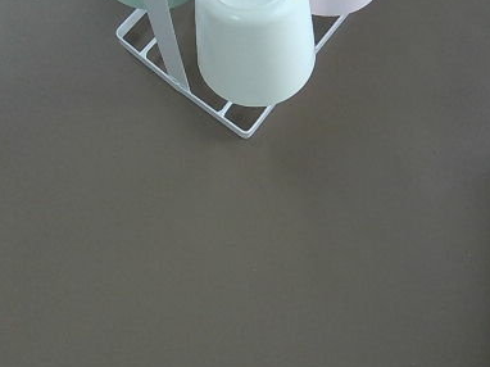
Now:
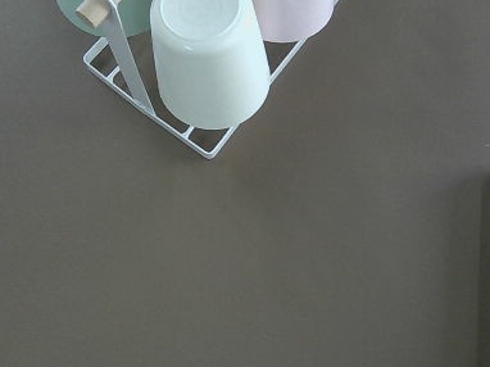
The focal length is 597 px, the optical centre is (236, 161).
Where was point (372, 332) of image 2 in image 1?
[414, 321]
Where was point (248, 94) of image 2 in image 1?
[293, 68]
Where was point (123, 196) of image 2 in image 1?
[156, 176]
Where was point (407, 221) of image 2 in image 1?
[451, 206]
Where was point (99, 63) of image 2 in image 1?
[132, 37]
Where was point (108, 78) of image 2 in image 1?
[141, 53]
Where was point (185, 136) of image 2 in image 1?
[221, 114]
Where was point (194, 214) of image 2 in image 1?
[229, 196]
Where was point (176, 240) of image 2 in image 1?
[211, 222]
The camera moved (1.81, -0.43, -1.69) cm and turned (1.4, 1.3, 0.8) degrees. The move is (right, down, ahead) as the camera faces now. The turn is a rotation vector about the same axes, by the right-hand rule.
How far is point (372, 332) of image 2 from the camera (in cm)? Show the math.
Match in image 1: (414, 321)
Lens distortion: small
Without the rotation = (414, 321) rotated by (-1.4, -1.3, -0.8) degrees = (403, 333)
Shift in x = 403 - 372 = 31 px
Pixels from centre = 403 - 236 = 167 px
Depth = (focal length * move right - pixels from centre * move ahead) / shift = (597 * 1.81 - 167 * (-1.69)) / 31 = (1080.57 - (-282.23)) / 31 = 1362.8 / 31 = 44.0 cm
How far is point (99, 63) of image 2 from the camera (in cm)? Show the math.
Match in image 1: (132, 37)
Lens distortion: small
Without the rotation = (132, 37) rotated by (-1.4, -1.3, -0.8) degrees = (117, 53)
Shift in x = 117 - 99 = 18 px
Pixels from centre = 117 - 236 = -119 px
Depth = (focal length * move right - pixels from centre * move ahead) / shift = (597 * 1.81 - (-119) * (-1.69)) / 18 = (1080.57 - 201.11) / 18 = 879.46 / 18 = 48.9 cm
